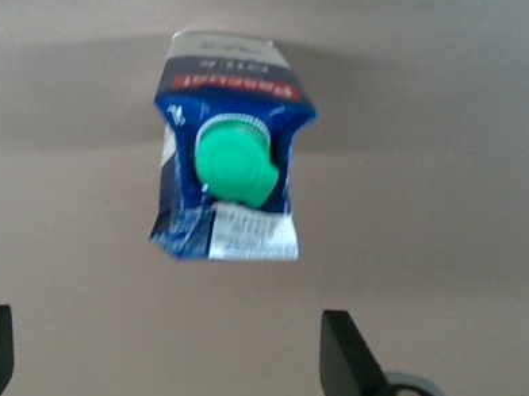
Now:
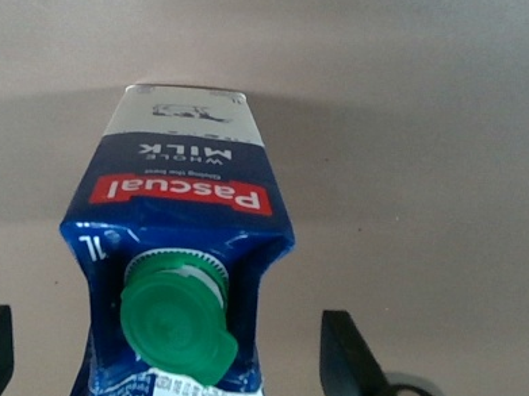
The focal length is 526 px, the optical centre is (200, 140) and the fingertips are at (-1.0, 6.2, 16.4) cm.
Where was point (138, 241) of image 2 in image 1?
[208, 111]
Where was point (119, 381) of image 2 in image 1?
[192, 211]
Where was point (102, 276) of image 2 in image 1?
[182, 137]
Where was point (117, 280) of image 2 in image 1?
[192, 140]
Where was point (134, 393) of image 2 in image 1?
[201, 223]
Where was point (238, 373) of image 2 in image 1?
[276, 203]
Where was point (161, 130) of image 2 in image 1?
[213, 55]
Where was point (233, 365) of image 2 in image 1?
[273, 193]
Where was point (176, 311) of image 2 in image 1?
[235, 155]
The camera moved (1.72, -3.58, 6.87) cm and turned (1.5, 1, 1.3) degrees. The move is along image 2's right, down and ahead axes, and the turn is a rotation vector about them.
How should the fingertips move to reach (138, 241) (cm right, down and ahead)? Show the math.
Same point in image 1: (208, 111)
Lens distortion: small
Corrected for the turn = (208, 111) rotated by (-1.5, -1, -1.3) degrees = (198, 125)
Parallax in y = 125 - 241 = -116 px
Pixels from centre = 125 - 140 = -15 px
Depth = (focal length * move down - pixels from centre * move ahead) / parallax = (526 * (-3.58) - (-15) * 6.87) / (-116) = (-1883.08 - (-103.05)) / (-116) = -1780.03 / (-116) = 15.3 cm
Right of the camera = (x - centre x) * depth / focal length = (138 - 200) * 15.3 / 526 = -1.8 cm
Down from the camera = (y - centre y) * depth / focal length = (241 - 140) * 15.3 / 526 = 2.9 cm
From the fingertips = (right, down, depth) - fingertips = (-1.8, 2.9, 15.3) - (-1.0, 6.2, 16.4) = (-0.8, -3.3, -1.1) cm
Would the fingertips close on that exact spot? no
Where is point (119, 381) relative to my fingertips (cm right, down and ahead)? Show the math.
Same point in image 1: (192, 211)
Lens distortion: small
Corrected for the turn = (192, 211) rotated by (-1.5, -1, -1.3) degrees = (185, 225)
Parallax in y = 225 - 381 = -156 px
Pixels from centre = 225 - 140 = 85 px
Depth = (focal length * move down - pixels from centre * move ahead) / parallax = (526 * (-3.58) - 85 * 6.87) / (-156) = (-1883.08 - 583.95) / (-156) = -2467.03 / (-156) = 15.8 cm
Right of the camera = (x - centre x) * depth / focal length = (119 - 200) * 15.8 / 526 = -2.4 cm
Down from the camera = (y - centre y) * depth / focal length = (381 - 140) * 15.8 / 526 = 7.2 cm
From the fingertips = (right, down, depth) - fingertips = (-2.4, 7.2, 15.8) - (-1.0, 6.2, 16.4) = (-1.4, 1.0, -0.6) cm
Would the fingertips close on that exact spot? yes
